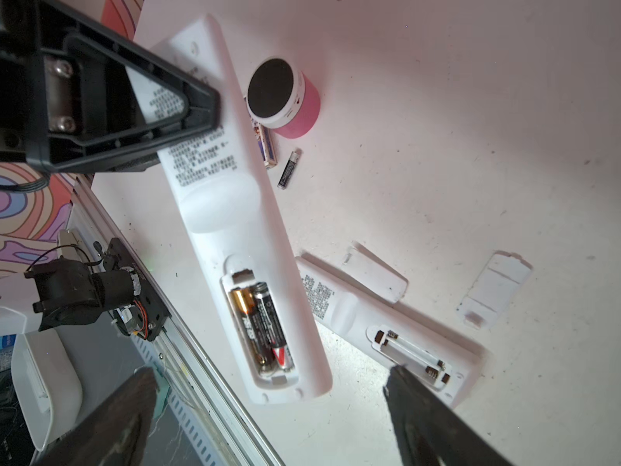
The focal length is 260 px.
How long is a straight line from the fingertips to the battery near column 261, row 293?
About 4.1 centimetres
